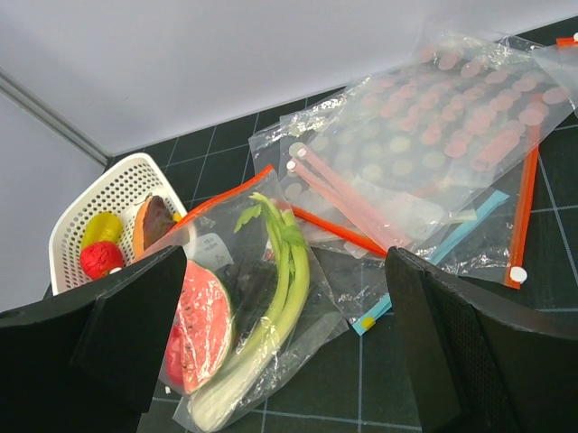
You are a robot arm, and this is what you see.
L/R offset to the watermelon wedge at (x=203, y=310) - left 9.3 cm
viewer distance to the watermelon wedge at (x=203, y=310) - 38.9 cm
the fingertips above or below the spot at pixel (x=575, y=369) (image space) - above
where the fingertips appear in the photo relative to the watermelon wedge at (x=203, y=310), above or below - above
